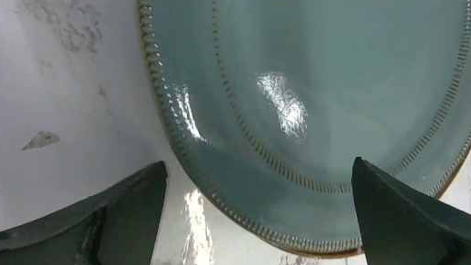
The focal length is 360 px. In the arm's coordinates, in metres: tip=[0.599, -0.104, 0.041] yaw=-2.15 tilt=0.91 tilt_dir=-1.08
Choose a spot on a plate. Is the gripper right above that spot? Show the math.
Plate: pixel (317, 37)
Going straight down, the gripper lands at: (257, 169)
Gap right in the picture ≈ 0.034 m
Gap up in the picture ≈ 0.057 m
Picture right, in the arm's axes = (cos(yaw), sin(yaw)) = (cos(-2.15), sin(-2.15)) = (-0.547, -0.837)
Picture up, in the arm's axes = (-sin(yaw), cos(yaw)) = (0.837, -0.547)
Move = gap right * picture right + gap up * picture up = 0.034 * (-0.547, -0.837) + 0.057 * (0.837, -0.547) = (0.029, -0.060) m
Goal = tip + move = (0.599, -0.104) + (0.029, -0.060) = (0.628, -0.164) m
Distance to move = sqrt(0.029^2 + (-0.060)^2) = 0.067 m
Lined up (within 0.02 m)? 0.067 >= 0.02, so no
